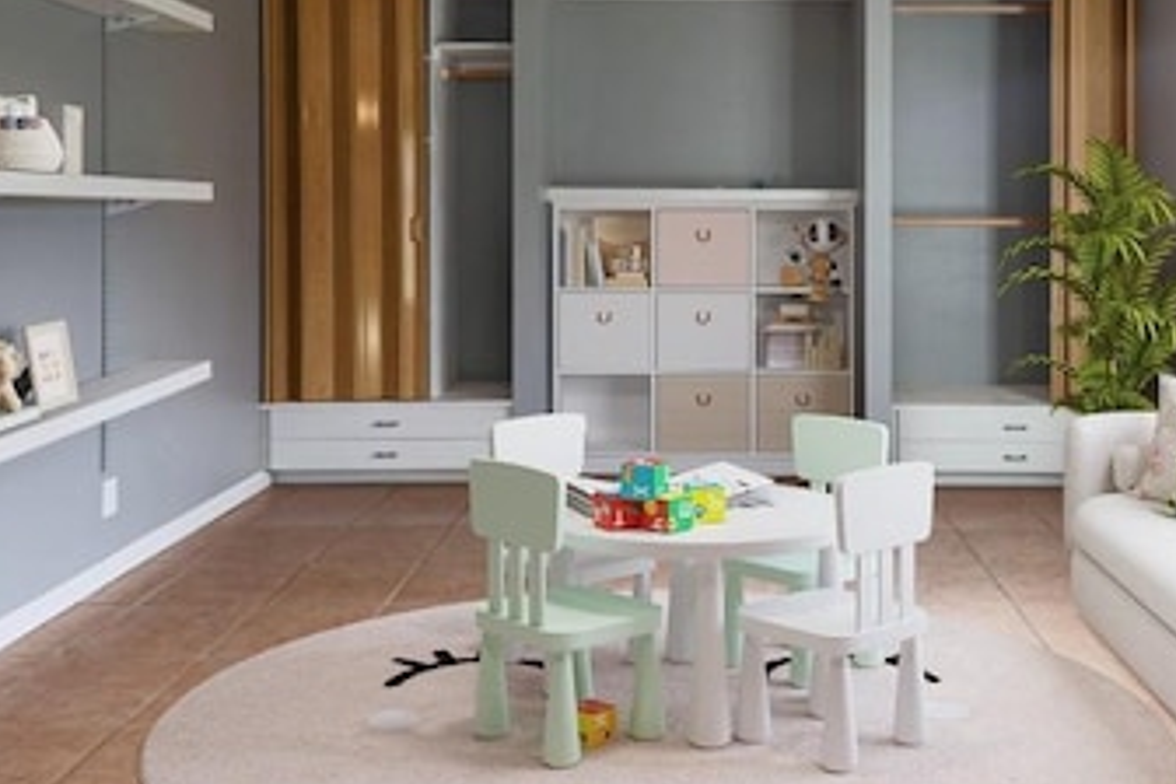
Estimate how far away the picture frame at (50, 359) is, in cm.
374.6
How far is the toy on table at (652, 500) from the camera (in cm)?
315.8
